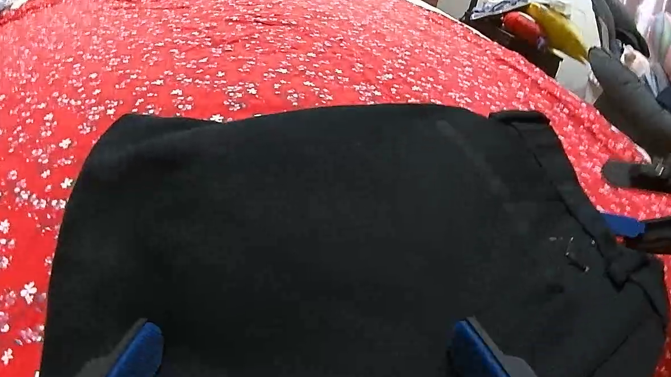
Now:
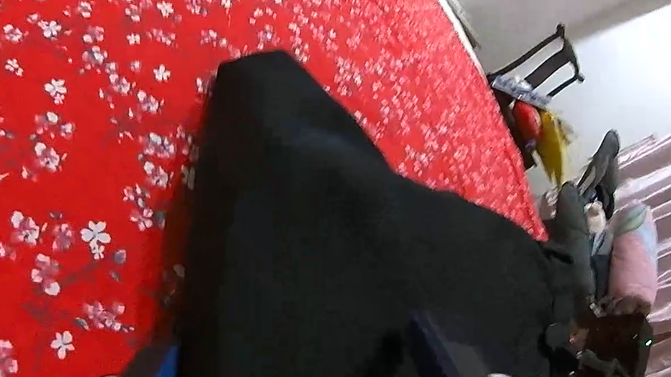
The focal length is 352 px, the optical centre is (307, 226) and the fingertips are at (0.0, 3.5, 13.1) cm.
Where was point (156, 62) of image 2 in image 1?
[62, 178]
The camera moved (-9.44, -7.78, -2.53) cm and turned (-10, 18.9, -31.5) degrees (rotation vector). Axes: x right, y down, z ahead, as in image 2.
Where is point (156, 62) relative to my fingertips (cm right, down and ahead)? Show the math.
In image 1: (62, 178)
Lens distortion: too large to triangulate
Depth by eye ≈ 14.6 cm
Right of the camera ≈ -7.3 cm
Down from the camera ≈ -8.0 cm
From the fingertips = (right, down, depth) - fingertips = (-7.3, -8.0, 14.6) - (0.0, 3.5, 13.1) = (-7.3, -11.5, 1.5) cm
If I closed now, would that point be between the fingertips? no
